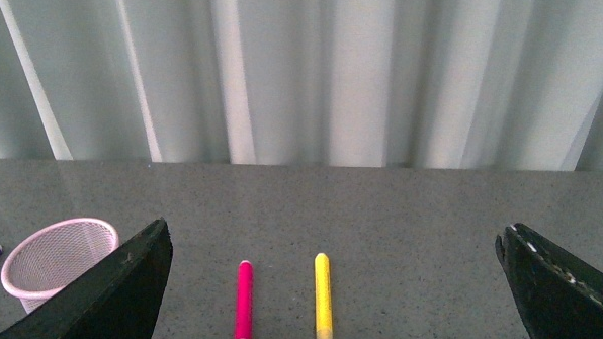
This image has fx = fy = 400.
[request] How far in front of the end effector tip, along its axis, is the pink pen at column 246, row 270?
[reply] Roughly 241 mm.
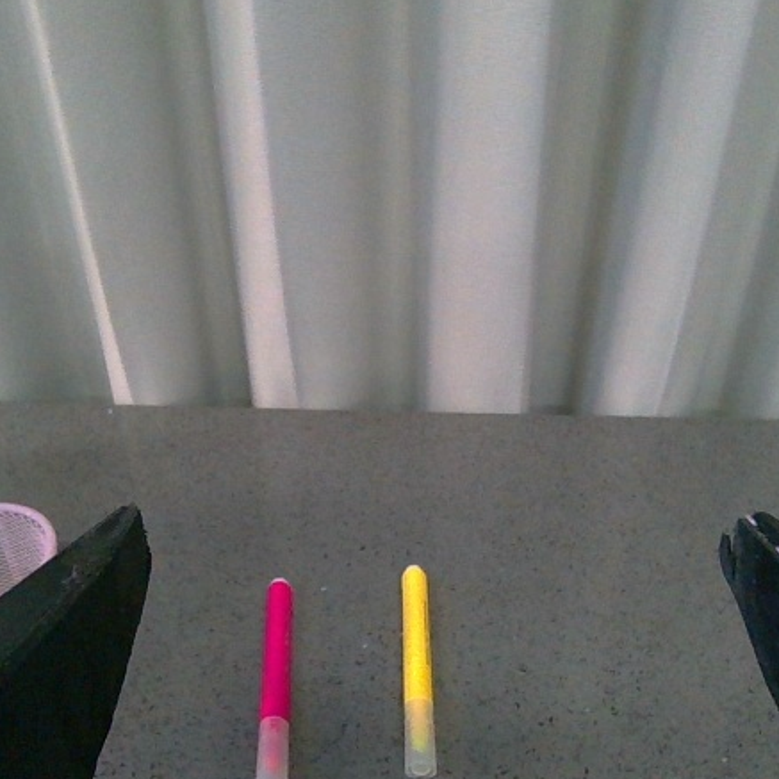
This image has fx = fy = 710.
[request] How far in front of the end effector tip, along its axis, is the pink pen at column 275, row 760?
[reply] Roughly 131 mm.
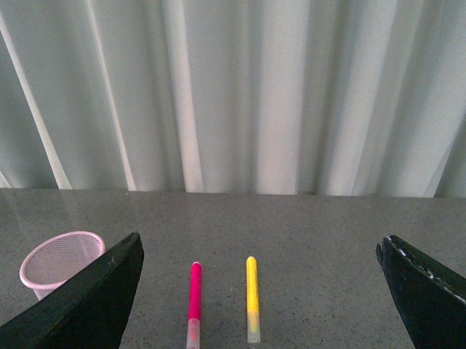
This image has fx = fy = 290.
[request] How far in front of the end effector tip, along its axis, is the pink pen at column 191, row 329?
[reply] Roughly 140 mm.
